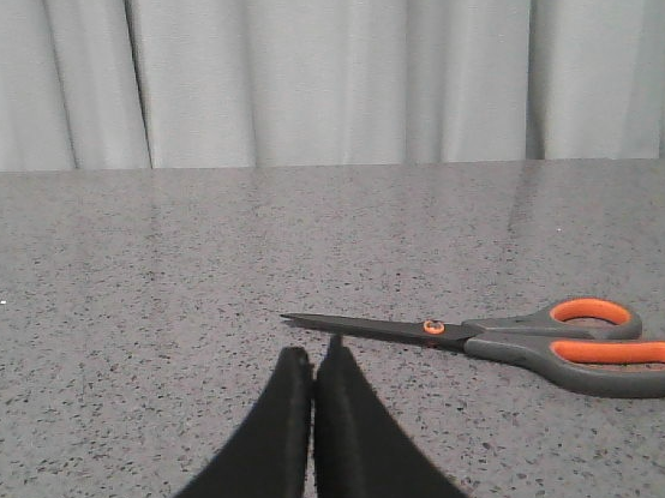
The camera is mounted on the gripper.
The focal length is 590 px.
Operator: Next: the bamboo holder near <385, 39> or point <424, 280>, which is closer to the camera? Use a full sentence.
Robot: There isn't a bamboo holder in this view.
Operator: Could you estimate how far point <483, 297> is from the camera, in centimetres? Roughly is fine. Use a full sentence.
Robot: The camera is separated from point <483, 297> by 36 cm.
